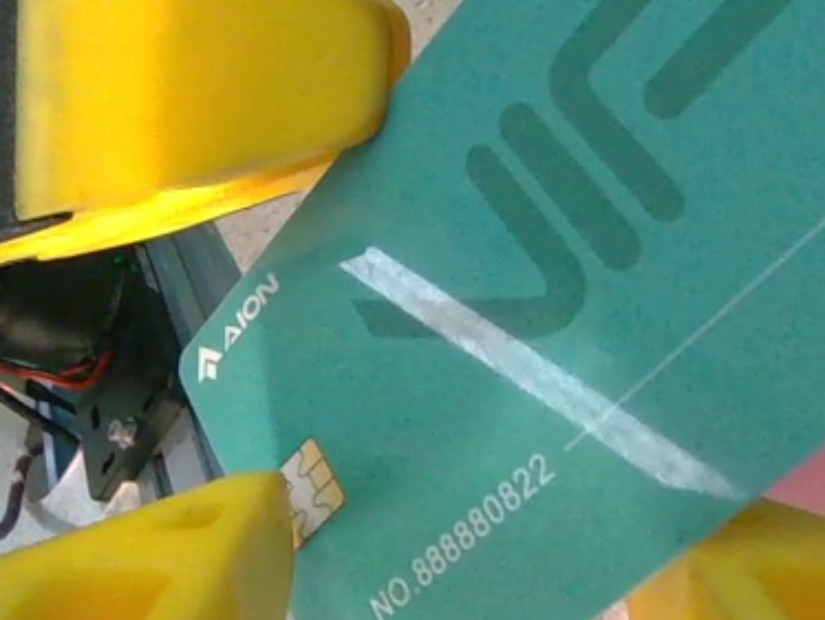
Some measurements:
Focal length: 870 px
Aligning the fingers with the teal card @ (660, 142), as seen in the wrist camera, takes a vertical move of 43 millimetres up.
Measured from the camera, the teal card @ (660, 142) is 76 millimetres away.
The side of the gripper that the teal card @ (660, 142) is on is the right.
